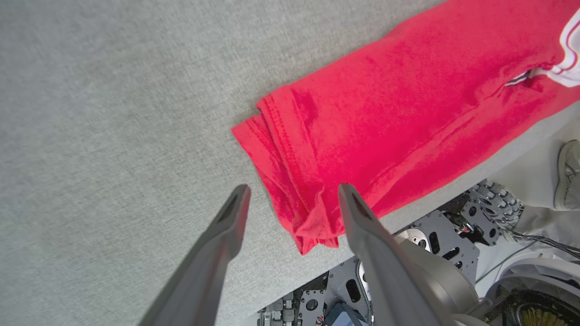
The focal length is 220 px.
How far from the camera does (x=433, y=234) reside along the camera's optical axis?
0.44 m

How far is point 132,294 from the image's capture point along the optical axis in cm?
14.7

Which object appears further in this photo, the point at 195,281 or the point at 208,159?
the point at 208,159

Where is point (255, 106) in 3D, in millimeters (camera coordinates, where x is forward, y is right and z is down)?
(141, -20, -31)

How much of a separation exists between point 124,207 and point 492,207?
0.61m

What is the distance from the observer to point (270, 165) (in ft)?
0.48

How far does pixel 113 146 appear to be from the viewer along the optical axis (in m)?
0.13

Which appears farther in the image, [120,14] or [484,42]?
[484,42]

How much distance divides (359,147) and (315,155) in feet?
0.12

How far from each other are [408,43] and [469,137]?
0.10 m

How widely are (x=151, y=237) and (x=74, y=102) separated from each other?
9.3 centimetres

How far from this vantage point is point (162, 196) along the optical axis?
14.1 centimetres

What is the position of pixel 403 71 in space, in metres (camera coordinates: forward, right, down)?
(0.160, 0.083, -0.061)

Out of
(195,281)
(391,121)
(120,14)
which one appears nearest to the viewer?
(195,281)

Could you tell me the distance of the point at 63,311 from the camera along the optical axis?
0.454 ft

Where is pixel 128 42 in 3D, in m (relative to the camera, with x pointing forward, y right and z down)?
(0.126, -0.092, -0.065)

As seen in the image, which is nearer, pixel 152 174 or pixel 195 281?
pixel 195 281

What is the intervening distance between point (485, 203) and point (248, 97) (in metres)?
0.54

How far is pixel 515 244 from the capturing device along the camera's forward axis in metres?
0.57

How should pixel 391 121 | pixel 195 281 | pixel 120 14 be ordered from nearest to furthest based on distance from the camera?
pixel 195 281 → pixel 120 14 → pixel 391 121

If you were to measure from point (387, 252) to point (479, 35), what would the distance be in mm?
198

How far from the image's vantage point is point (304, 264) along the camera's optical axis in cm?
18.1

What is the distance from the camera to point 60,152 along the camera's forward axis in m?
0.13
